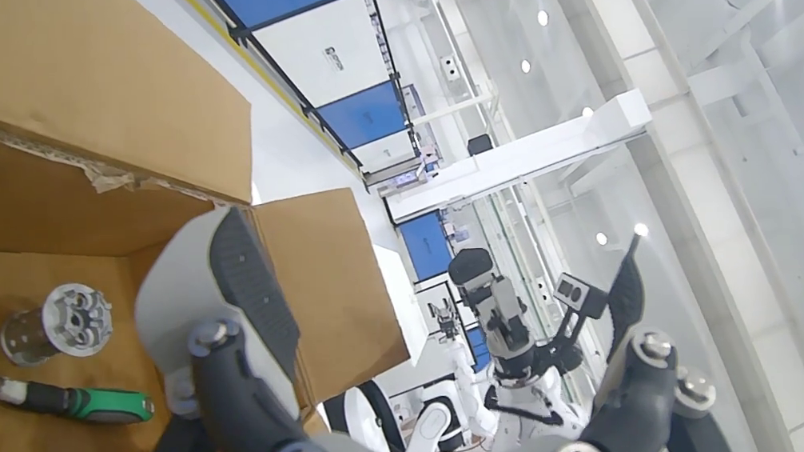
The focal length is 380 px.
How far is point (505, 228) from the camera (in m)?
7.360
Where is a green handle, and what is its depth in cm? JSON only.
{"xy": [89, 402], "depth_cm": 29.3}
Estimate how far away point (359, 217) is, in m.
0.466
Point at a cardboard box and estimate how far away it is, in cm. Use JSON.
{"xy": [67, 147], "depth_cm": 21.2}
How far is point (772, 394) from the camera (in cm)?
467.7
